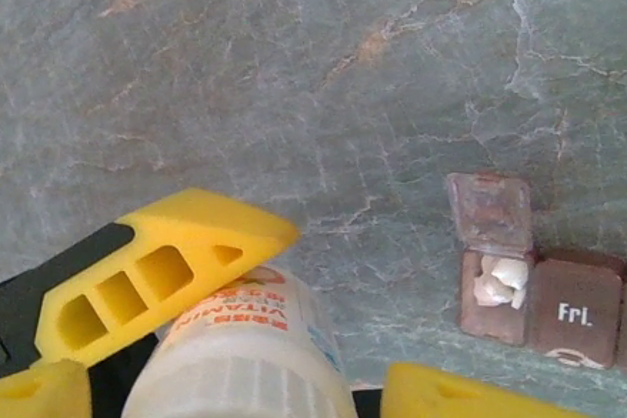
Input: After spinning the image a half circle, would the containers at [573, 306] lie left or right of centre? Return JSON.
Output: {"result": "left"}
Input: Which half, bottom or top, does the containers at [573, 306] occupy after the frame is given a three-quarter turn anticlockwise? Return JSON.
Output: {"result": "bottom"}
